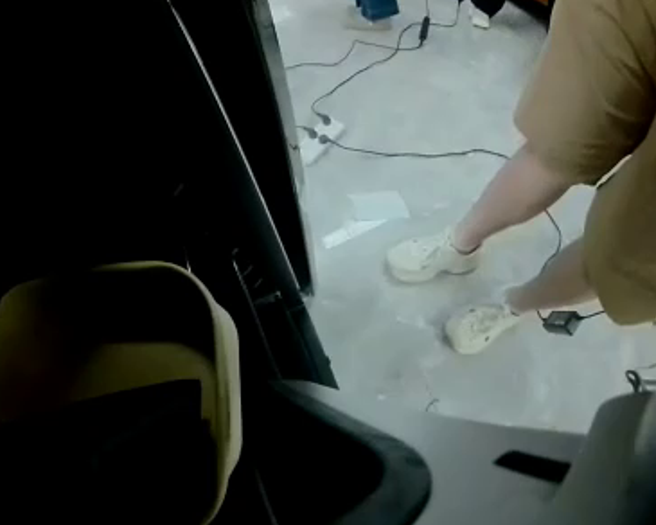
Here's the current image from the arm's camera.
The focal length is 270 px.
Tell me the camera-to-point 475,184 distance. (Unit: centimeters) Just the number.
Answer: 114.1
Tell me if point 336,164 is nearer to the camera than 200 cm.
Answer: yes
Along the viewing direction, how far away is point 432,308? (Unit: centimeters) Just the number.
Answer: 93.0
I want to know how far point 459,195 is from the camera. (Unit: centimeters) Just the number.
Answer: 112.0
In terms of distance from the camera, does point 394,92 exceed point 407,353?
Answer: yes
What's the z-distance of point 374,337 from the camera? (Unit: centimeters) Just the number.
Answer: 90.0
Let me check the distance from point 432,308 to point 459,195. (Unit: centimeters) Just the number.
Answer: 49.2
